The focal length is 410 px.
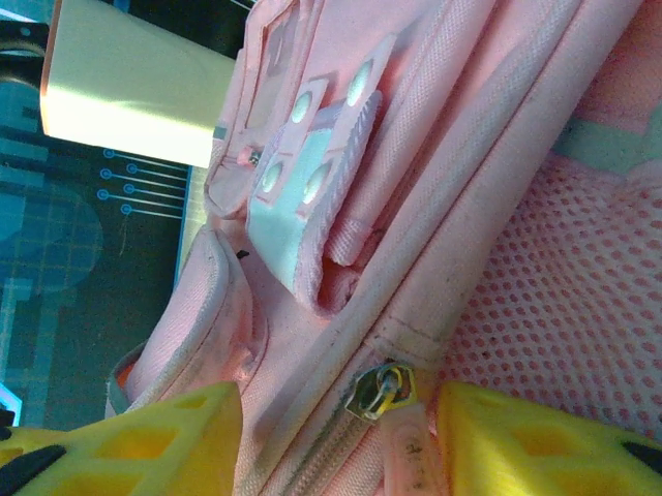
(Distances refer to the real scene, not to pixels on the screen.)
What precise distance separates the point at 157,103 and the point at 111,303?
1.376ft

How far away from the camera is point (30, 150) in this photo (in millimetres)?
645

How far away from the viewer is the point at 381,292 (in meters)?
0.088

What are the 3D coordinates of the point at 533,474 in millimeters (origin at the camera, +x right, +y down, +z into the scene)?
(28, 31, 55)

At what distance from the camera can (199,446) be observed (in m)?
0.067

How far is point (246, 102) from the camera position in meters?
0.287

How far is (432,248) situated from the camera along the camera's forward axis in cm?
8.6

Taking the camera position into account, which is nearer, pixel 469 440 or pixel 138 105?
pixel 469 440

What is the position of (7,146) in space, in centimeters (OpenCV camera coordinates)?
(-51.1, -16.7, 63.0)

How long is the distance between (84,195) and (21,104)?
0.534 feet

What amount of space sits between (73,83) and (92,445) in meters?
0.443

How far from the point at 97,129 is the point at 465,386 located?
49.2 centimetres

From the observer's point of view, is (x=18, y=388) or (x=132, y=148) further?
(x=18, y=388)

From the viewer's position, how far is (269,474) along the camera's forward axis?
96mm

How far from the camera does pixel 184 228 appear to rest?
702 millimetres

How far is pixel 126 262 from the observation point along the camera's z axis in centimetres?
72.3

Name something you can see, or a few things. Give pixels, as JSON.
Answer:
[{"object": "mesh", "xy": [559, 258]}]

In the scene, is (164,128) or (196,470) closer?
(196,470)
